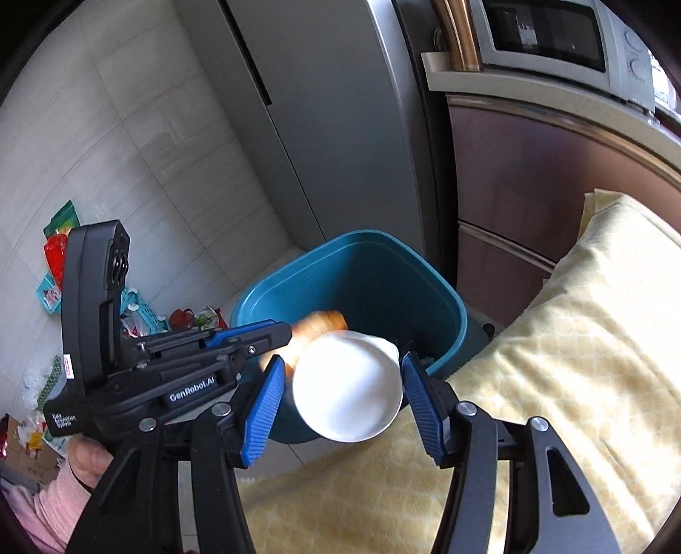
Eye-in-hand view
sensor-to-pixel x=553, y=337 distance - 0.104 meters
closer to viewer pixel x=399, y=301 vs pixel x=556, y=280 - pixel x=556, y=280
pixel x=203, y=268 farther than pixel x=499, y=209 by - 0.752 meters
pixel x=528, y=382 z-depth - 0.098 meters
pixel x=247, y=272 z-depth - 1.404 meters
